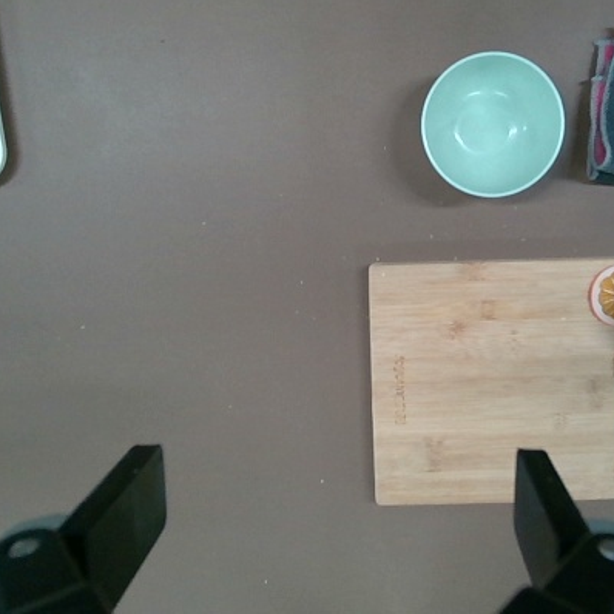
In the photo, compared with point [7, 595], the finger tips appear higher.
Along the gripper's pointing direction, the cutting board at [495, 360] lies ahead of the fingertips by 389 mm.
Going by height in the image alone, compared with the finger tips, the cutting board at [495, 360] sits higher.
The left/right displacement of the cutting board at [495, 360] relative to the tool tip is 119 mm to the right.
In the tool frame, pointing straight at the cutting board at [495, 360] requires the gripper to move down.
